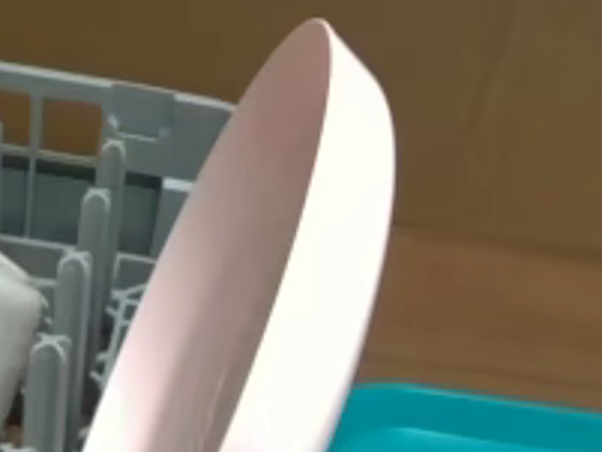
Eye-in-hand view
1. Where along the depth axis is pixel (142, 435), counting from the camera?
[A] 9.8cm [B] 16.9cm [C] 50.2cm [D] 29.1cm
D
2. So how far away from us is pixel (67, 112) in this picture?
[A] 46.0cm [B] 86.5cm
A
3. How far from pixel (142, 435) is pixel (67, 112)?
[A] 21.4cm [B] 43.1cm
A
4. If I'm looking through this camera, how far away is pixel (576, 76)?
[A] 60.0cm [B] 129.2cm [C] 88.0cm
A
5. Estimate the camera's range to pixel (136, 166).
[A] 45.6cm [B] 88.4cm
A
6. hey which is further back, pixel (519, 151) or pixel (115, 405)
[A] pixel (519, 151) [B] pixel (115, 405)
A
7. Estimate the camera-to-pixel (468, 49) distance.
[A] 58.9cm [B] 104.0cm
A
